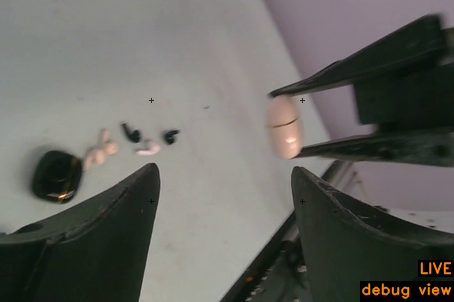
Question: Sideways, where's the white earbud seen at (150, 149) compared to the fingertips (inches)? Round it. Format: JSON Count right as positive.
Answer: {"right_in": -4}

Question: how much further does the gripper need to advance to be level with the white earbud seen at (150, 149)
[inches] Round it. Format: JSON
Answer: {"result_in": 6}

